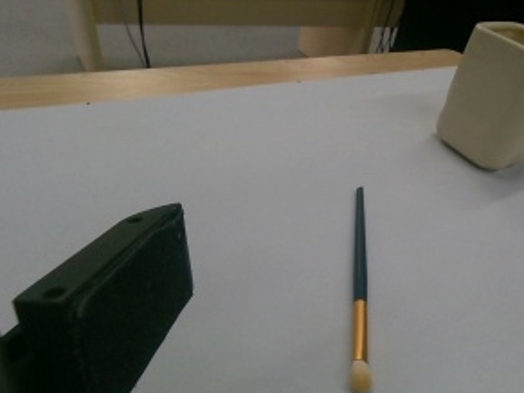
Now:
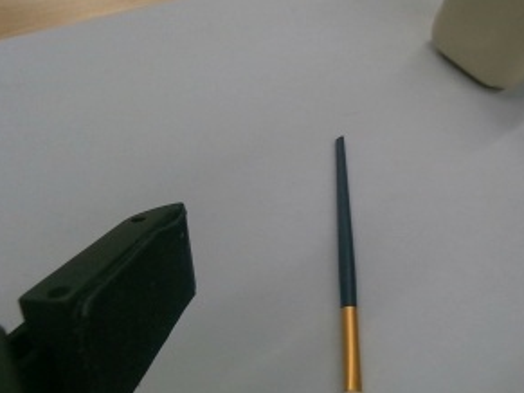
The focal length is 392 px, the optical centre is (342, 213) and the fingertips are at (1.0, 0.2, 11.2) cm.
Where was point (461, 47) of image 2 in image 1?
[460, 134]
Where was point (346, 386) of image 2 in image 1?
[355, 357]
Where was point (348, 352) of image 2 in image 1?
[358, 333]
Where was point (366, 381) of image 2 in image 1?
[371, 360]
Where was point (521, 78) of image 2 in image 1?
[508, 161]
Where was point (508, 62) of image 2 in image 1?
[497, 146]
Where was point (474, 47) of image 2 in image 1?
[470, 136]
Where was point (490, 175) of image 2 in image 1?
[483, 229]
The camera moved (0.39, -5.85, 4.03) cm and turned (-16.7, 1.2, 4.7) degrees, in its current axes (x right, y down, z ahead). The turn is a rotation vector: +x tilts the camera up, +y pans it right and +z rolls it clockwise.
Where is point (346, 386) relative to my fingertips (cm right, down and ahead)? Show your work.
Same point in image 1: (355, 357)
Lens distortion: small
With the camera's turn undone = (355, 357) rotated by (16.7, -1.2, -4.7) degrees = (353, 236)
Shift in y = 236 - 386 = -150 px
Pixels from centre = 236 - 213 = 23 px
Depth = (focal length × move down - pixels from centre × move ahead) / shift = (392 × (-5.85) - 23 × 4.03) / (-150) = (-2293.2 - 92.69) / (-150) = -2385.89 / (-150) = 15.9 cm
Right of the camera = (x - centre x) × depth / focal length = (346 - 342) × 15.9 / 392 = 0.2 cm
Down from the camera = (y - centre y) × depth / focal length = (386 - 213) × 15.9 / 392 = 7.0 cm
From the fingertips = (right, down, depth) - fingertips = (0.2, 7.0, 15.9) - (1.0, 0.2, 11.2) = (-0.8, 6.8, 4.7) cm
Between the fingers? no
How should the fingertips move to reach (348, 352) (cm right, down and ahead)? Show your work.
Same point in image 1: (358, 333)
Lens distortion: small
With the camera's turn undone = (358, 333) rotated by (16.7, -1.2, -4.7) degrees = (354, 214)
Shift in y = 214 - 352 = -138 px
Pixels from centre = 214 - 213 = 1 px
Depth = (focal length × move down - pixels from centre × move ahead) / shift = (392 × (-5.85) - 1 × 4.03) / (-138) = (-2293.2 - 4.03) / (-138) = -2297.23 / (-138) = 16.6 cm
Right of the camera = (x - centre x) × depth / focal length = (348 - 342) × 16.6 / 392 = 0.3 cm
Down from the camera = (y - centre y) × depth / focal length = (352 - 213) × 16.6 / 392 = 5.9 cm
From the fingertips = (right, down, depth) - fingertips = (0.3, 5.9, 16.6) - (1.0, 0.2, 11.2) = (-0.7, 5.7, 5.4) cm
Between the fingers? no
